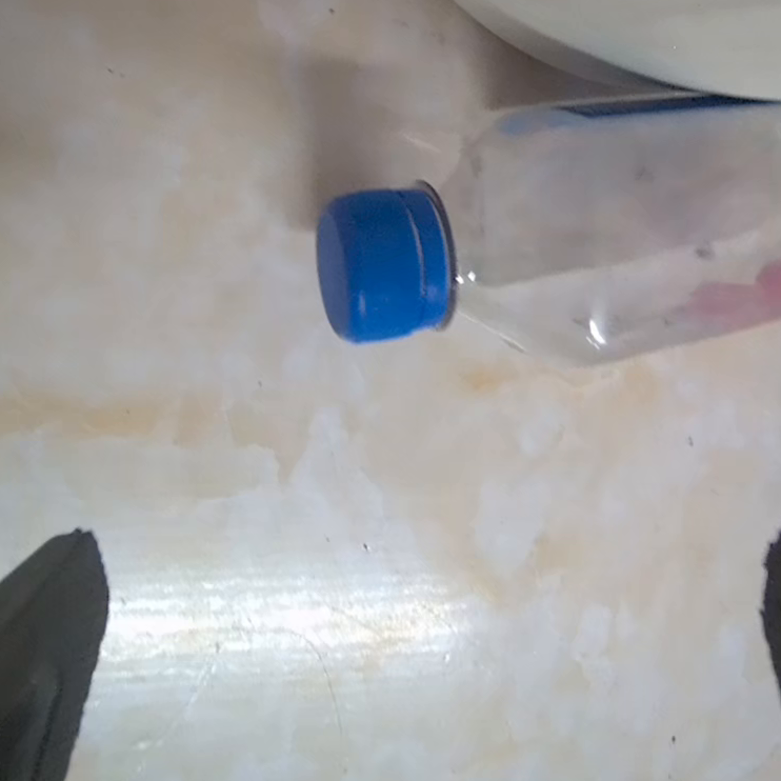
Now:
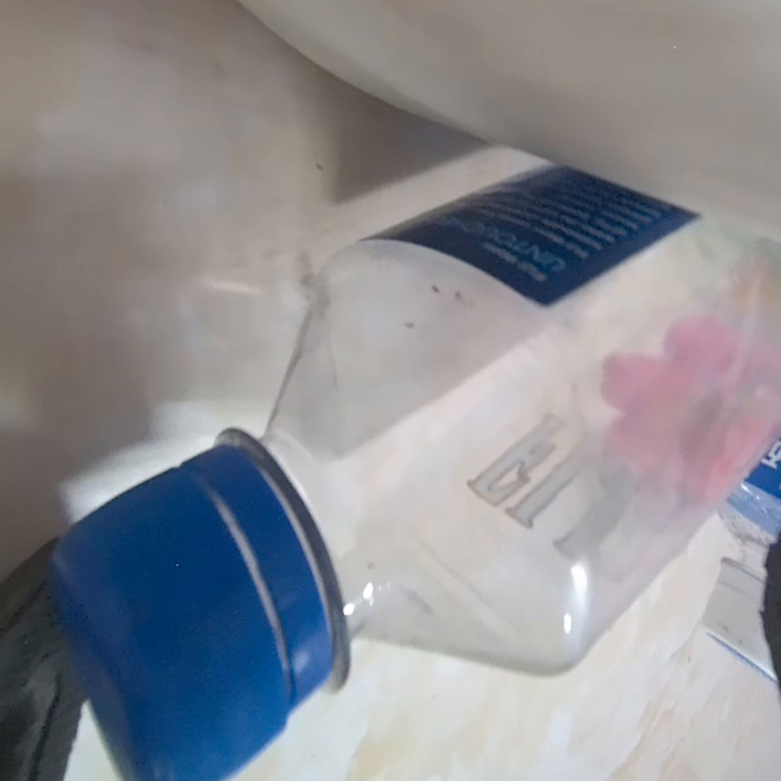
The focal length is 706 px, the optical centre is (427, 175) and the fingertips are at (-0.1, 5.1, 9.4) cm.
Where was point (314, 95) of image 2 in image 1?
[486, 52]
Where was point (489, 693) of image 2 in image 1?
[653, 559]
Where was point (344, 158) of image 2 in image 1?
[501, 89]
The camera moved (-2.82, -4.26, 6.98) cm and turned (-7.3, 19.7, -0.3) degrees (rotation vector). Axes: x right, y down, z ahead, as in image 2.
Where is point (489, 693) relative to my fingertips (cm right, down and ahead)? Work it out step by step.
In image 1: (653, 559)
Lens distortion: small
With the camera's turn undone = (653, 559) rotated by (7.3, -19.7, 0.3) degrees = (396, 435)
Parallax in y = 435 − 693 = -258 px
Pixels from centre = 435 − 175 = 260 px
Depth = (focal length × move down − pixels from centre × move ahead) ÷ parallax = (706 × (-4.26) − 260 × 6.98) ÷ (-258) = (-3007.56 − 1814.8) ÷ (-258) = -4822.36 ÷ (-258) = 18.7 cm
Right of the camera ≈ 1.6 cm
Down from the camera ≈ 12.8 cm
From the fingertips = (right, down, depth) − fingertips = (1.6, 12.8, 18.7) − (-0.1, 5.1, 9.4) = (1.7, 7.7, 9.3) cm
If I closed now, would that point be between the fingertips? no
